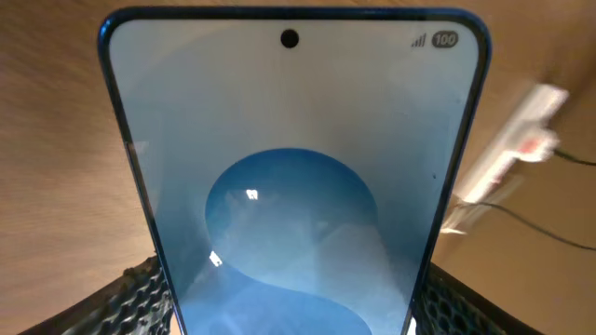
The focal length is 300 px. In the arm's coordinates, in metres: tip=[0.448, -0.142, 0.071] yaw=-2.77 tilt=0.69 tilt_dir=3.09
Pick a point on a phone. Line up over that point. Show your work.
Phone: at (294, 108)
Spot straight below the gripper: (295, 275)
Gap right in the picture ≈ 0.004 m
Gap up in the picture ≈ 0.055 m
Picture right, in the arm's axes = (cos(yaw), sin(yaw)) = (cos(-2.77), sin(-2.77)) = (-0.932, -0.363)
Picture up, in the arm's axes = (-sin(yaw), cos(yaw)) = (0.363, -0.932)
Move = gap right × picture right + gap up × picture up = 0.004 × (-0.932, -0.363) + 0.055 × (0.363, -0.932) = (0.016, -0.053) m
Target = tip + move = (0.448, -0.142) + (0.016, -0.053) = (0.464, -0.195) m
Distance to move = √(0.016² + (-0.053)²) = 0.055 m
Lined up to begin with (within 0.02 m)? 0.055 ≥ 0.02, so no
